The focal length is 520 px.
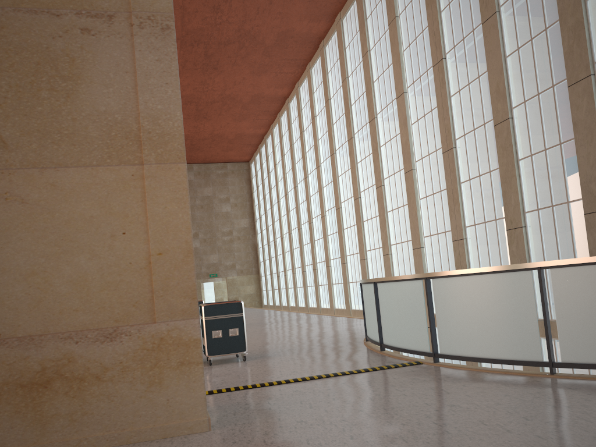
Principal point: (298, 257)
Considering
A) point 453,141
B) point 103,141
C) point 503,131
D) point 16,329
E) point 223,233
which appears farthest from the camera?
point 223,233

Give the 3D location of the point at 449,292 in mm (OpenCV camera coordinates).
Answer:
(2802, 651, 9520)

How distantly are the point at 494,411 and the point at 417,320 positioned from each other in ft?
13.8

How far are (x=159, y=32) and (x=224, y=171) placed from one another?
55600 millimetres

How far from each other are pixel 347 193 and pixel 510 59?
1558 cm

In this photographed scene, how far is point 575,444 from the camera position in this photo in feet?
16.0

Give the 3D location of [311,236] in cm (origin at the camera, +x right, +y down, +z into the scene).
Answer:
(103, -156, 3895)

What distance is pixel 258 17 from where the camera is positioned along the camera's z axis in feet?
97.1

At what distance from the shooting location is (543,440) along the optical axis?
200 inches

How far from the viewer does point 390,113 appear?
24.9 m

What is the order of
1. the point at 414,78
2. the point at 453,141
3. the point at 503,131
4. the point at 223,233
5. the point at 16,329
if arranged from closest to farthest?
the point at 16,329 < the point at 503,131 < the point at 453,141 < the point at 414,78 < the point at 223,233

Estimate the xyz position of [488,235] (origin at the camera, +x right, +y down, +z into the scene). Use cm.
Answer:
(671, -77, 1818)

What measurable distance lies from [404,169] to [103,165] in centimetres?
1867

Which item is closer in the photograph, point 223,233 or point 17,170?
point 17,170

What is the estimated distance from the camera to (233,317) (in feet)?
42.6

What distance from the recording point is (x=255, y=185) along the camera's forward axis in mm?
60133

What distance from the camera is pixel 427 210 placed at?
22.1m

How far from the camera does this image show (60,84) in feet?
21.6

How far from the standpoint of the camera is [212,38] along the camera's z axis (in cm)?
3151

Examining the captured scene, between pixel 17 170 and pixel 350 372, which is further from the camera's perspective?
pixel 350 372

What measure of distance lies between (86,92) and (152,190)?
1502 mm

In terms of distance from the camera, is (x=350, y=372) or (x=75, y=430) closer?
(x=75, y=430)

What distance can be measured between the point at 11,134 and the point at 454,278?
733cm
